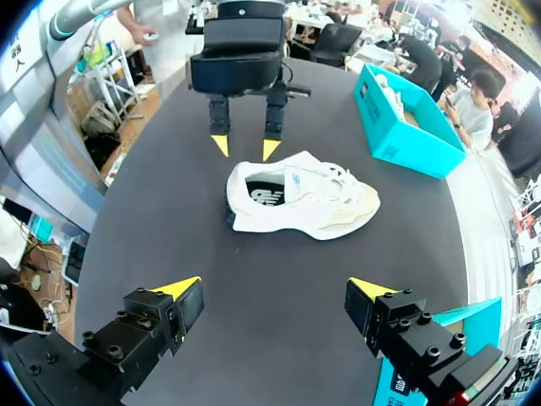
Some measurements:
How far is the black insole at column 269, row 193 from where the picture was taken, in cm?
Around 34.4 cm
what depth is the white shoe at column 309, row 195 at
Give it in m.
Around 0.280 m
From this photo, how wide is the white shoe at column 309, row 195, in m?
Around 0.131 m
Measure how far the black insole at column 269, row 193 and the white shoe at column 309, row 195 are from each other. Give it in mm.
Around 88 mm
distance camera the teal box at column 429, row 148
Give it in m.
Around 0.396 m
